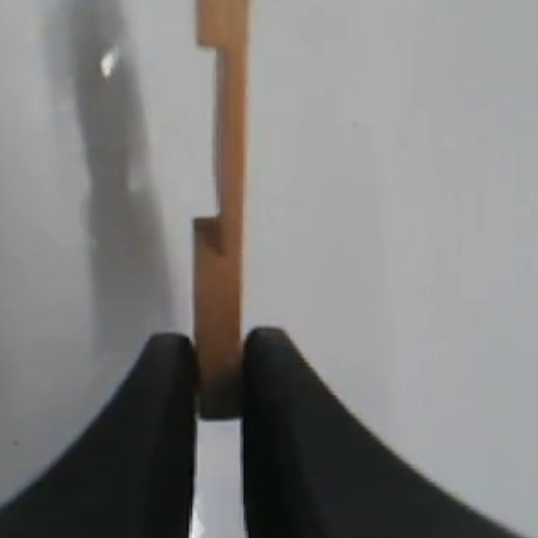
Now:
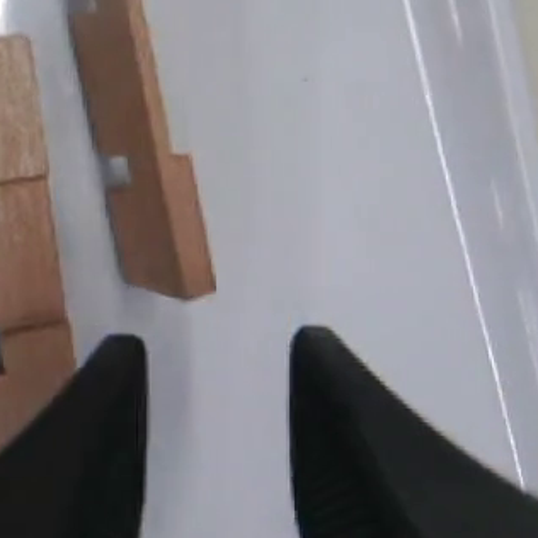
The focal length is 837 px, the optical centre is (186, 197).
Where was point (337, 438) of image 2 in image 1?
on the gripper
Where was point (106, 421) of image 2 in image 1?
on the gripper
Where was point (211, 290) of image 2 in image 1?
moved
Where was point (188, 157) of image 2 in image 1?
moved
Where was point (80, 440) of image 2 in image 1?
on the gripper
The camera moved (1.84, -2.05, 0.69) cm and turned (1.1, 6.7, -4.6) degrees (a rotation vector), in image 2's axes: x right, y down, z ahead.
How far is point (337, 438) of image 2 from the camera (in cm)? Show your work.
In image 1: it moves with the camera, so can't triangulate
Depth ≈ 9.0 cm
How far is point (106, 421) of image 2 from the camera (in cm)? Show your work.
In image 1: it moves with the camera, so can't triangulate
Depth ≈ 8.9 cm
